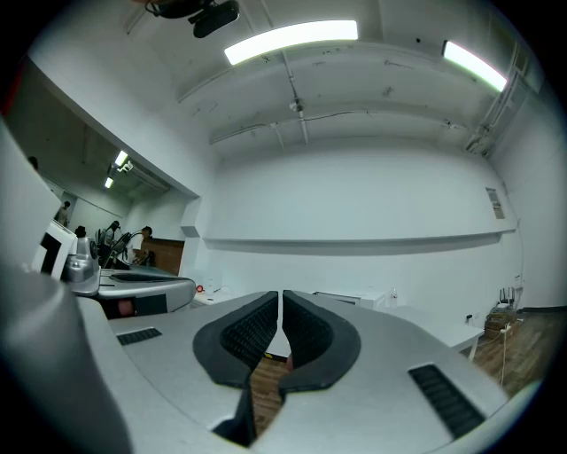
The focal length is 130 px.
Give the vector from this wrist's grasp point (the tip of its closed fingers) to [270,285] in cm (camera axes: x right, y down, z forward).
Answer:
(-13.2, 67.4, 142.6)

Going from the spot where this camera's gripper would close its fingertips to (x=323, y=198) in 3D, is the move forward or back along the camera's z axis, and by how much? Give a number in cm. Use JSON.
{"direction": "forward", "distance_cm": 142.9}

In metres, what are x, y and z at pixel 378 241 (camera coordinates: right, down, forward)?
(1.077, 0.188, 1.302)

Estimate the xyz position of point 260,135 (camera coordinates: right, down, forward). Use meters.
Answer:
(-0.342, -1.444, 1.914)

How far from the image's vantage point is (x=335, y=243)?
1.473m

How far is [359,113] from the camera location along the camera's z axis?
133.0 centimetres

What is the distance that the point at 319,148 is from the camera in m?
1.820

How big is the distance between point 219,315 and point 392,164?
86.00 inches

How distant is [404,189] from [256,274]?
6.965 ft

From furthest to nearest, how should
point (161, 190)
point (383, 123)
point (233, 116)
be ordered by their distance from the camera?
point (161, 190)
point (233, 116)
point (383, 123)

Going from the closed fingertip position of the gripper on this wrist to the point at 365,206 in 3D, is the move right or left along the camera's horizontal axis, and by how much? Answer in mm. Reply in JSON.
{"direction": "right", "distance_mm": 939}

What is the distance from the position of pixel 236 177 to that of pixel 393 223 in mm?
2291

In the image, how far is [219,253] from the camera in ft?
6.259

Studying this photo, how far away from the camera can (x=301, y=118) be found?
150.6 centimetres

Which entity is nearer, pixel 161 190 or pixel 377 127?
pixel 377 127

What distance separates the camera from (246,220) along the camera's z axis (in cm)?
175.4

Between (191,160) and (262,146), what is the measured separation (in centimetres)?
120.7

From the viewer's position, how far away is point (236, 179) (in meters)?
2.106

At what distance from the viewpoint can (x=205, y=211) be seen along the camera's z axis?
1989 millimetres

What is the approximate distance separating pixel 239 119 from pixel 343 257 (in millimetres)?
2531

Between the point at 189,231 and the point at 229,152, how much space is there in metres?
1.617

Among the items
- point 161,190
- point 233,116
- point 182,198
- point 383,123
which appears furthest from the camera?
point 161,190

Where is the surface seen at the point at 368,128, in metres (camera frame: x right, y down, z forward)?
(1.296, -1.445, 1.537)

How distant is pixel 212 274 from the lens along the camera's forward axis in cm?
150.1

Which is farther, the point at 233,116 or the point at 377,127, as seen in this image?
the point at 233,116

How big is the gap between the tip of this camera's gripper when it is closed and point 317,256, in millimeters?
1473
